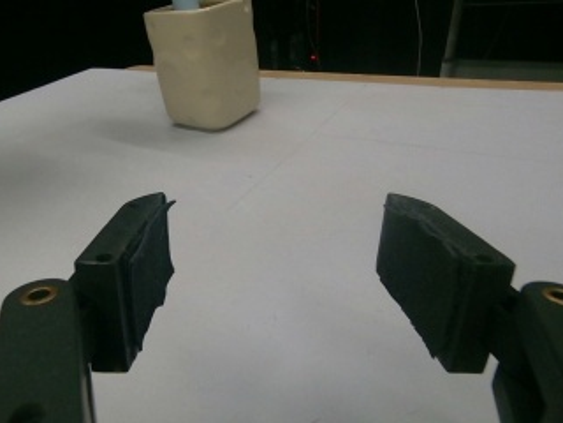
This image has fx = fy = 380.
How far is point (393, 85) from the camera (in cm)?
42.6
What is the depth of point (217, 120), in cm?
35.8
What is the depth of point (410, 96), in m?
0.390
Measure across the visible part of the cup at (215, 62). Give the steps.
Real size ≈ 9.9 cm
Edge pixels: (155, 70), (258, 58)
Apparent size = √((258 − 155)² + (70 − 58)²) = 104 px
